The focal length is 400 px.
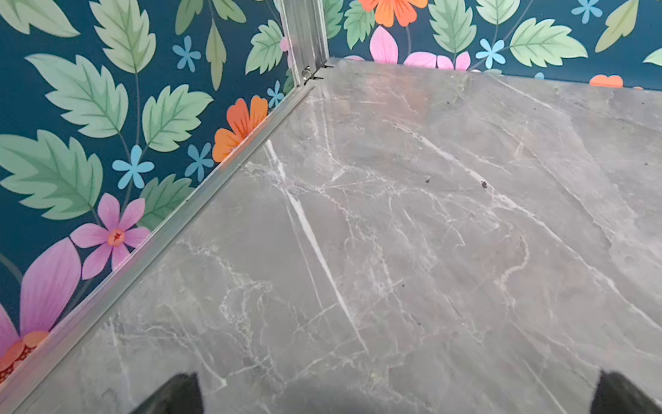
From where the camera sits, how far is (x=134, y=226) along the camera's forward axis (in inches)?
14.20

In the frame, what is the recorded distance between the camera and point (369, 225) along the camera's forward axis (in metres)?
0.270

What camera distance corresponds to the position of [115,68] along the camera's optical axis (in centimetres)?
31.9

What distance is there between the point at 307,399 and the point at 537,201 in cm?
18.3

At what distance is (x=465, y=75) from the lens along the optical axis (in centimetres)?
39.6

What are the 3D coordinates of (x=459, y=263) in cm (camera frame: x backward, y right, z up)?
(-23.5, 7.8, -3.1)

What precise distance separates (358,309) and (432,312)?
0.132 ft

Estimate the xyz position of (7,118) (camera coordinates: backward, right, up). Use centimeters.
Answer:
(-27.0, -18.7, 5.1)

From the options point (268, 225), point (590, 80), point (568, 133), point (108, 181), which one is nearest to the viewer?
point (268, 225)

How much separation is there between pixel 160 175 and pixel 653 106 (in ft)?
1.439

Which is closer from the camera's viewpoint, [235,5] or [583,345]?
[583,345]

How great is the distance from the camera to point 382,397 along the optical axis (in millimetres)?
192

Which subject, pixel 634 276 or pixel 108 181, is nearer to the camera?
pixel 634 276

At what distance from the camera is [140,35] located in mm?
331

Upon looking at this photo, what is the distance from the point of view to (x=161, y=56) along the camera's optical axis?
350mm

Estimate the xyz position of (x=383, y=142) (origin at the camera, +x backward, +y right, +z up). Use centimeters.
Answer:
(-33.5, 4.5, 5.1)

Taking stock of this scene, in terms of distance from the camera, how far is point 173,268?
10.70 inches

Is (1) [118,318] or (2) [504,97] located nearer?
(1) [118,318]

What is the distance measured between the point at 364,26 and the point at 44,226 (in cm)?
34.9

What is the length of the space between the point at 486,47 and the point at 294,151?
9.67 inches

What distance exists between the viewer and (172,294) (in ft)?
0.845

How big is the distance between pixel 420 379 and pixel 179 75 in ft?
1.009

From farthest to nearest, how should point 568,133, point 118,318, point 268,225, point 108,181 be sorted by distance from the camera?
point 108,181
point 568,133
point 268,225
point 118,318
